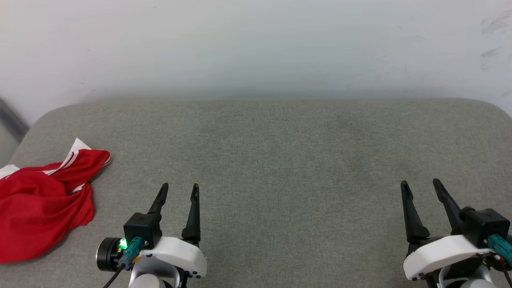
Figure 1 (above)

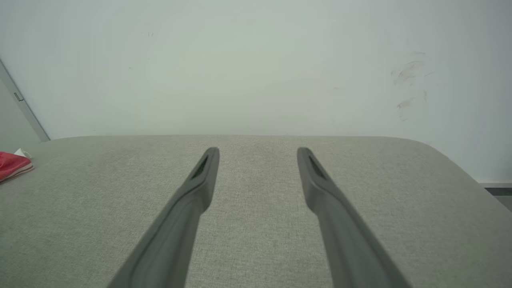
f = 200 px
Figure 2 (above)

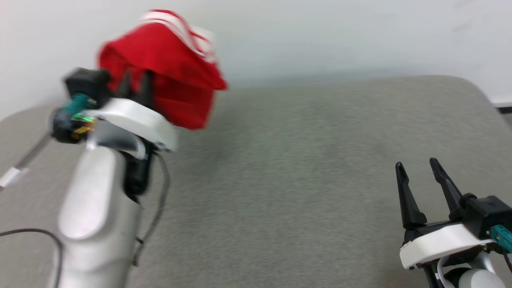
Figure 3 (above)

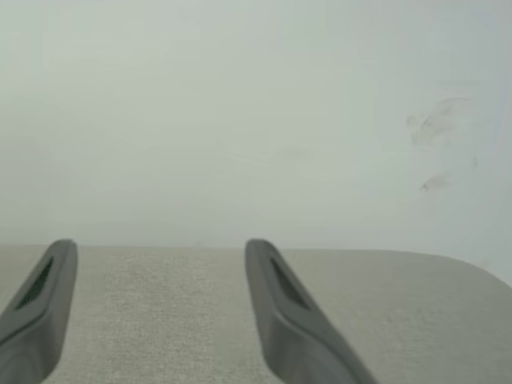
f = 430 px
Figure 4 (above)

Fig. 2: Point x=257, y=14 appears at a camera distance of 52 cm.
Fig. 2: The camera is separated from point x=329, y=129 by 65 cm.
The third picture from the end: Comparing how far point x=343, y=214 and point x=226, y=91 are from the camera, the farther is point x=226, y=91.
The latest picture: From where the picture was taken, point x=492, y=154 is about 70 cm away.
